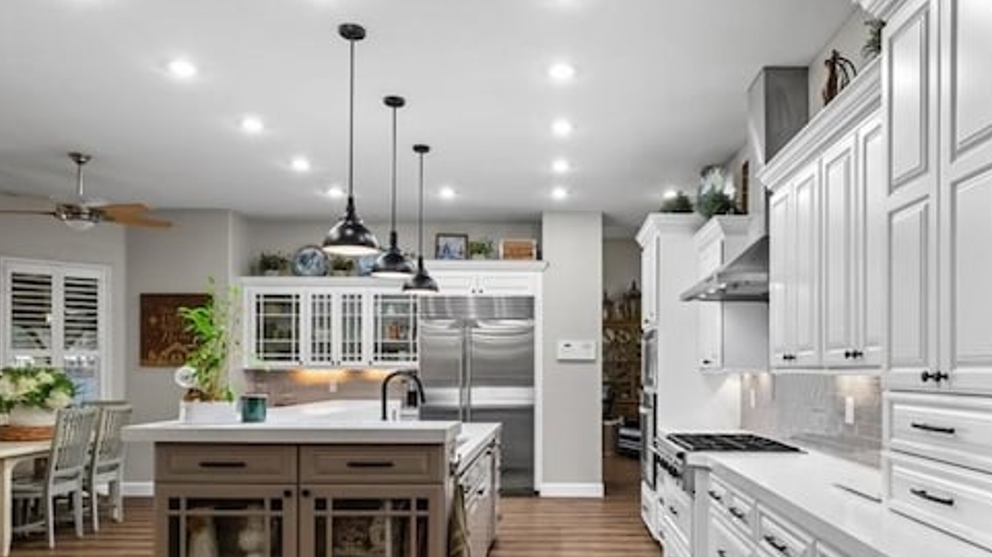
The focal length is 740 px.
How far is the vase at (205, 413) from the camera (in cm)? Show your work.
Edges: (179, 412), (238, 412)
Physical size ≈ 25.2 cm
Size in the image = 238 - 179 = 59 px
Distance = focal length · physical size / size in the image = 740 · 25.2 / 59 = 316.1 cm
